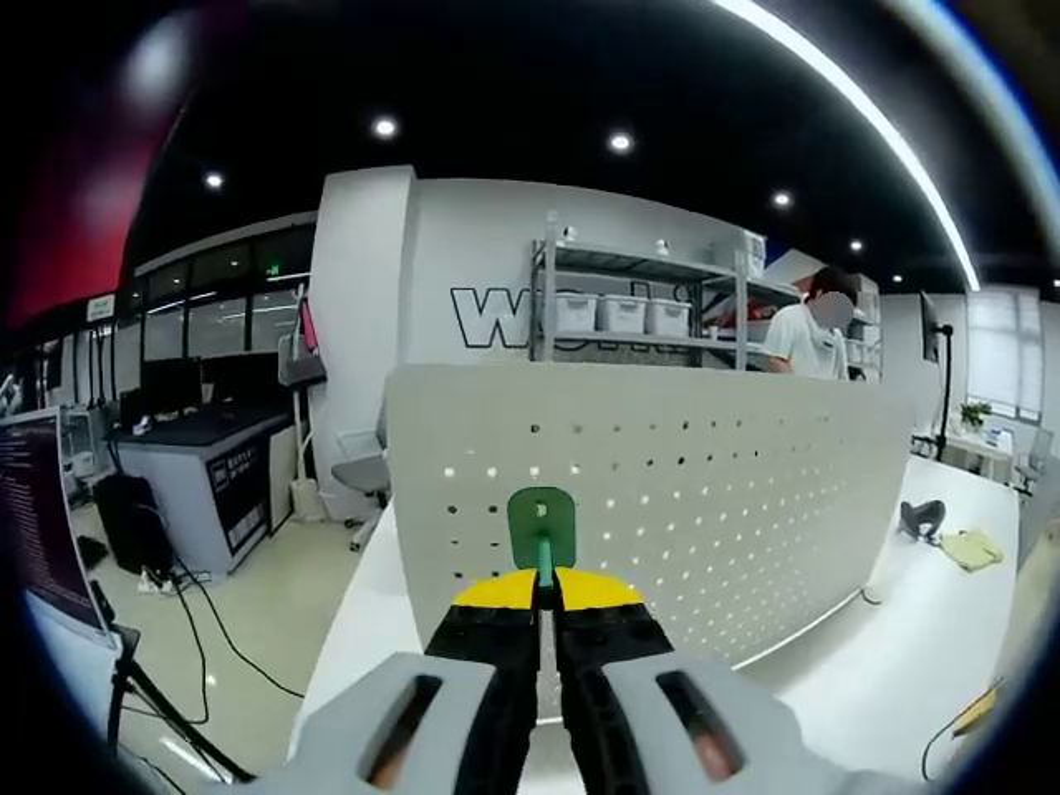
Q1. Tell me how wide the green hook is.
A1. 0.024m

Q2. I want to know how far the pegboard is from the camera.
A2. 0.235m

